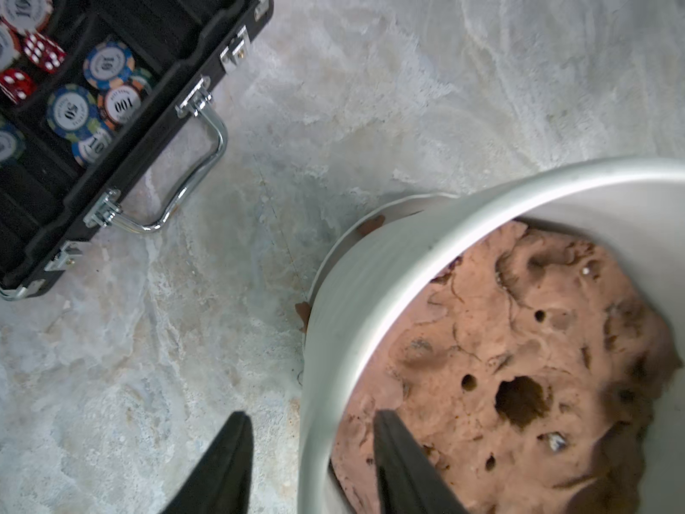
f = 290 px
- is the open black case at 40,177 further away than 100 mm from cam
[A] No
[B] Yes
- [B]
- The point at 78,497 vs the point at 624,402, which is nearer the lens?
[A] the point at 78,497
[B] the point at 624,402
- [B]
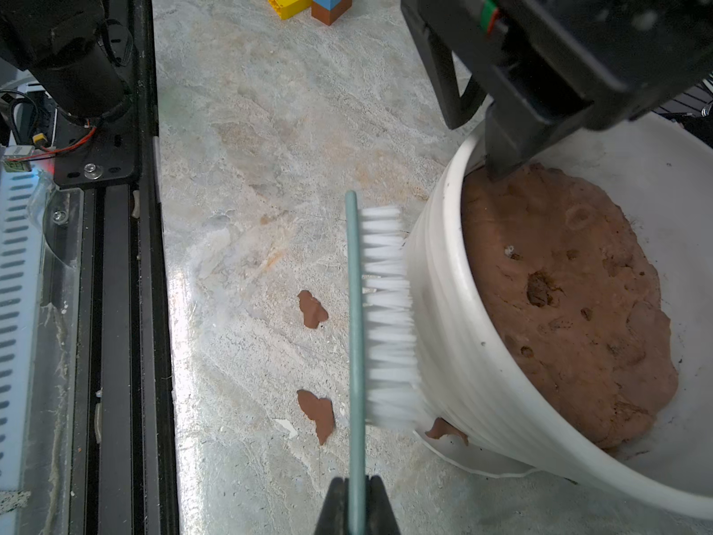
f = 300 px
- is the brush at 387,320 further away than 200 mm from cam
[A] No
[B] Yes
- [A]
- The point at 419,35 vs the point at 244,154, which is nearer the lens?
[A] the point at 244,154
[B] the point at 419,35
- [B]
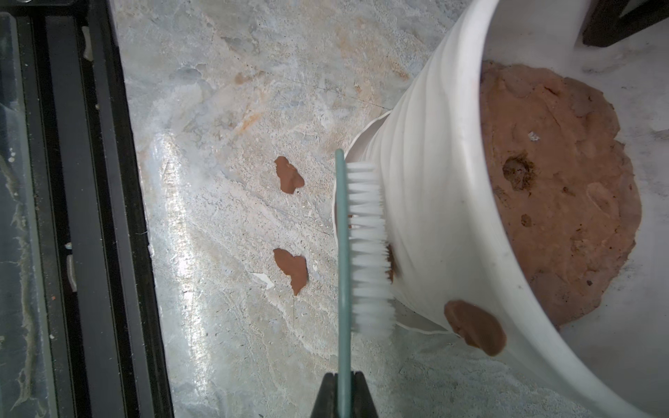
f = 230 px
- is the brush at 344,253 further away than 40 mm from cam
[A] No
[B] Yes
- [B]
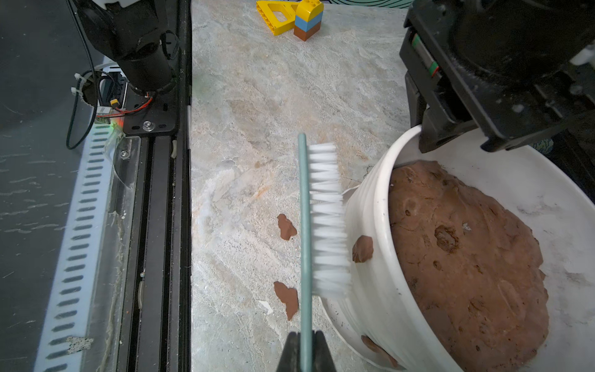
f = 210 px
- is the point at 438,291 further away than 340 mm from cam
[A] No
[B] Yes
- [A]
